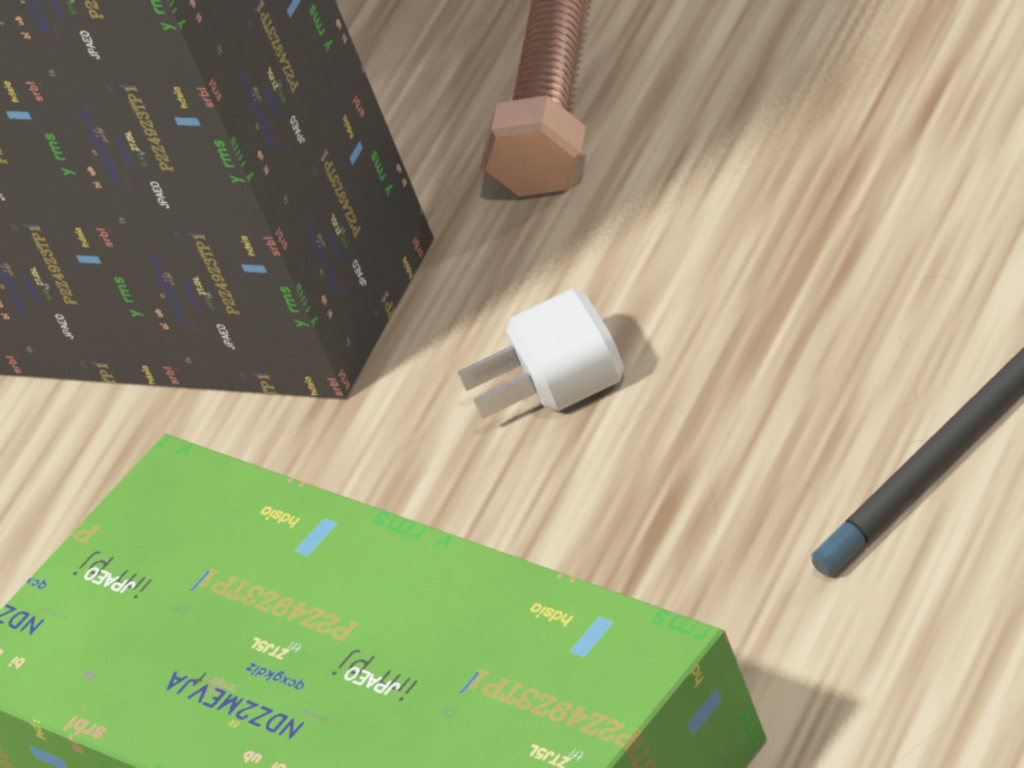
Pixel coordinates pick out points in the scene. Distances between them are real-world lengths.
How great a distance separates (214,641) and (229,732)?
0.032 metres

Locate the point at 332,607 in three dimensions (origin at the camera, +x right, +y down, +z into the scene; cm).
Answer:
(-4.3, 5.3, 106.3)

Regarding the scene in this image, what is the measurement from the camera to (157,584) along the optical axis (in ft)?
3.569

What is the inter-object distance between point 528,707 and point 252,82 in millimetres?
197

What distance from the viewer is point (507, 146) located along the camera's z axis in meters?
1.204

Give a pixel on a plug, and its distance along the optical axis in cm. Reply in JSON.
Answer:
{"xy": [549, 357], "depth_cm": 114.0}

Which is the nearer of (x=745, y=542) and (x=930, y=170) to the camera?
(x=745, y=542)

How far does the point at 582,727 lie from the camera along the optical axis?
1010 mm

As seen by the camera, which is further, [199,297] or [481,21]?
[481,21]

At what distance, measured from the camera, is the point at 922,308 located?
1138 millimetres

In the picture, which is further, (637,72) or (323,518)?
(637,72)

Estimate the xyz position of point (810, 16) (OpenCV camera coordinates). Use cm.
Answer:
(8.3, -10.2, 123.8)

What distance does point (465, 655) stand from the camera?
1.038 metres

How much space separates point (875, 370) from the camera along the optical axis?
1.126 meters

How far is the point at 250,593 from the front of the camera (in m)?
1.076

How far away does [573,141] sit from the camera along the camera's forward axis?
1.205 meters

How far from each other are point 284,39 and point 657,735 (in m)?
0.230

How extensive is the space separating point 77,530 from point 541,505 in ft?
0.382
